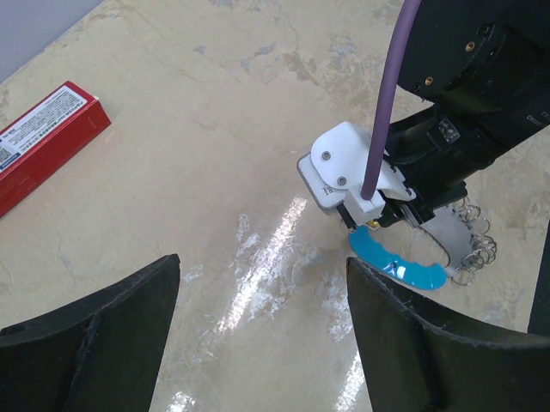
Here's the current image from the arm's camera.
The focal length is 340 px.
**Judging by the picture, is the box seen at (x=50, y=133) right of the gripper or left of it?**
left

**are your jaws left of the blue segment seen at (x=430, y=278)? Answer yes or no.**
yes

**To reach the box seen at (x=50, y=133), which vertical direction in the picture must the blue segment travel?**
up

**If we drive the gripper forward 0.3 meters, do the fingertips stop short of the point where they'd be even with the box seen at (x=50, y=133)? Answer yes or no.**
no

